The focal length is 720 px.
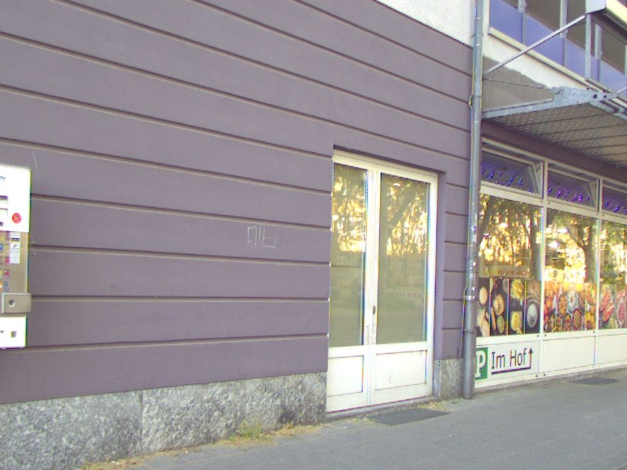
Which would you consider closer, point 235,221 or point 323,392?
point 235,221

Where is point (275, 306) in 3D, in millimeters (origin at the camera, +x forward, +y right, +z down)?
(6049, -330, 585)

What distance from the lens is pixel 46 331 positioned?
4436 millimetres

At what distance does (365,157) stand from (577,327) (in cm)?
543

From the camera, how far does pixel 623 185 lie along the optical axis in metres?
12.7

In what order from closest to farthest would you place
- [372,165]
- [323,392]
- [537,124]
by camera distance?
[323,392]
[372,165]
[537,124]

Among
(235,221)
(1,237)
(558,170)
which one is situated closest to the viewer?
(1,237)

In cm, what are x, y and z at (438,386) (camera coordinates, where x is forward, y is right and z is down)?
(803, 137, 162)

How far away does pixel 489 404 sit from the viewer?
771cm

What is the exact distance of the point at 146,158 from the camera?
5086 mm

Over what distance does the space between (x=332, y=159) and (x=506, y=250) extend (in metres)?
23.5

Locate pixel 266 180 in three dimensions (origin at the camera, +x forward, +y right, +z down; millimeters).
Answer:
(5993, -401, -431)

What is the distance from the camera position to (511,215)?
18537 millimetres

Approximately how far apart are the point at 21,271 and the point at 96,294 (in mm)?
763

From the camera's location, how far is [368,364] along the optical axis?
23.5 ft

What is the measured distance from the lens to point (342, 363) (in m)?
6.88

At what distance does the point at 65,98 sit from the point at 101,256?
1.03 meters

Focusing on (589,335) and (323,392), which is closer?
(323,392)

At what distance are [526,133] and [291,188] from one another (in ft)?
14.7

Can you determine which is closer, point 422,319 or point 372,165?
point 372,165

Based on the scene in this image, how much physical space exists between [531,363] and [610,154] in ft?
11.5

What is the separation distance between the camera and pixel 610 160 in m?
11.6

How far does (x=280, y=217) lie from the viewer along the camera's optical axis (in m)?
6.13
